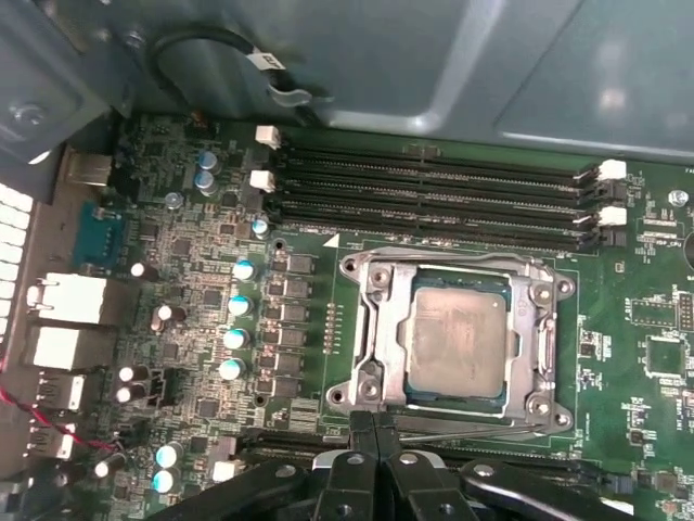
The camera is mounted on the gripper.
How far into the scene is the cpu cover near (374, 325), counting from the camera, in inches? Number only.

7

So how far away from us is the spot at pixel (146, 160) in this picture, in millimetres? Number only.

195

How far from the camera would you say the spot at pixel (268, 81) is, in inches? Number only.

7

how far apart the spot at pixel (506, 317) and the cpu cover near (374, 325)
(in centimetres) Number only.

6

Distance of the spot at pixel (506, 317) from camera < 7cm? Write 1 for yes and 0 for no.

0

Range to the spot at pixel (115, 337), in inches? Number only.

7

